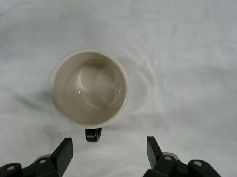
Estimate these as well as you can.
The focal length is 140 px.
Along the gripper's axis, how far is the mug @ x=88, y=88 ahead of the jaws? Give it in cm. 8.7 cm
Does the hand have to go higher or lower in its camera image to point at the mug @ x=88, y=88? up
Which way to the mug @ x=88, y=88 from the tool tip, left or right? left
